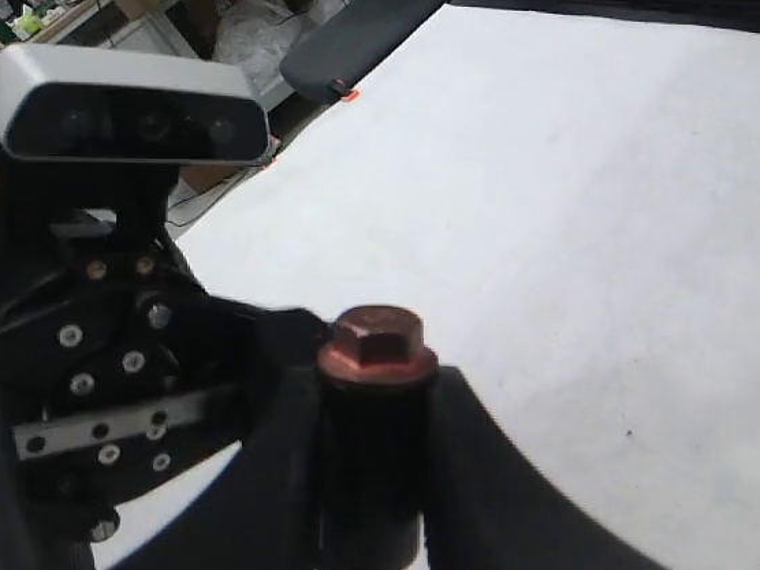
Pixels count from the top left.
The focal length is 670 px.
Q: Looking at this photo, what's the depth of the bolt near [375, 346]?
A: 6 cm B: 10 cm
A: B
